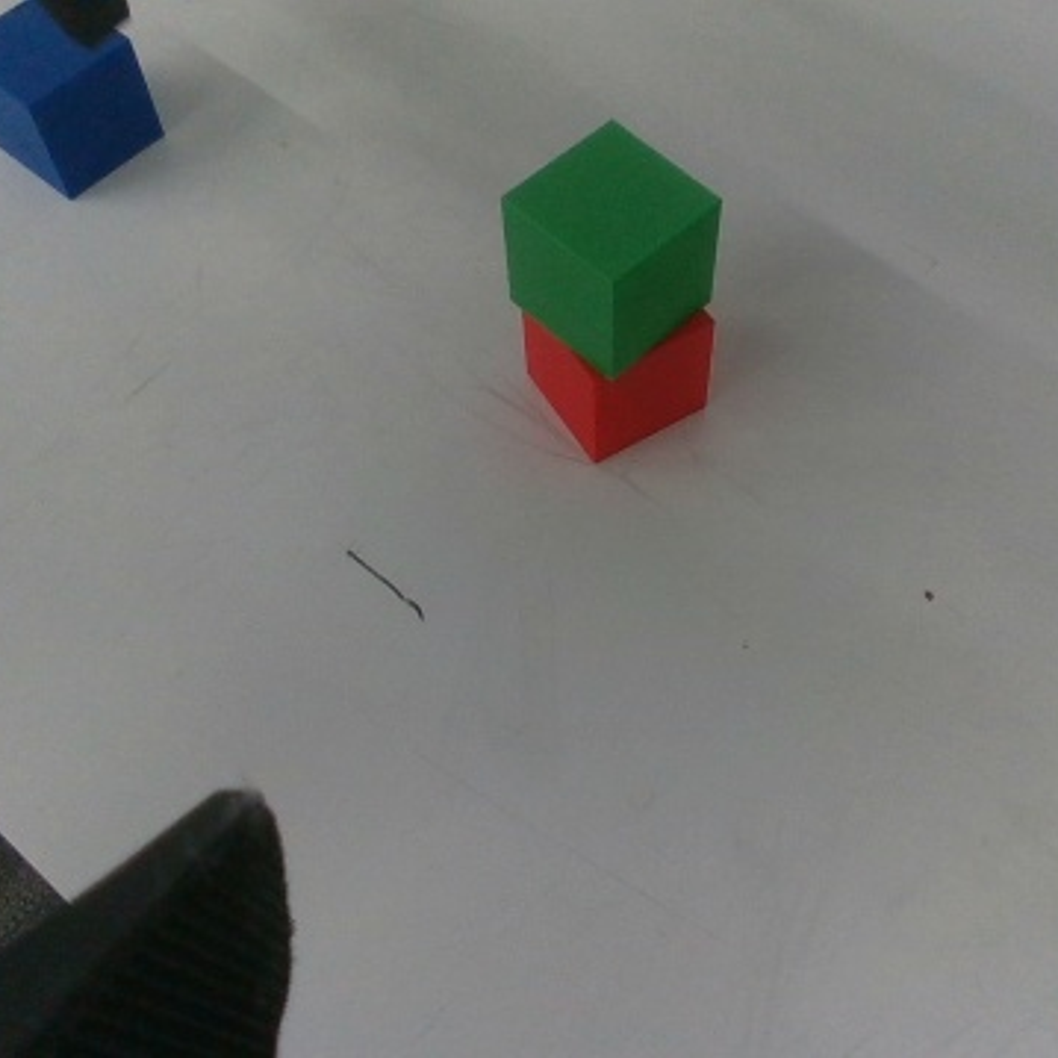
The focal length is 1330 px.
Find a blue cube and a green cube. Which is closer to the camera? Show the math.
Blue cube: at (60, 95), depth ≈ 50.5 cm
Green cube: at (608, 219), depth ≈ 40.8 cm
Compare the depths: 40.8 < 50.5
Closer to the camera: green cube
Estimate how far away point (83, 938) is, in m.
0.087
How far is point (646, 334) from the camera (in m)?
0.435
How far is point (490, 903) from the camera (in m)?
0.399
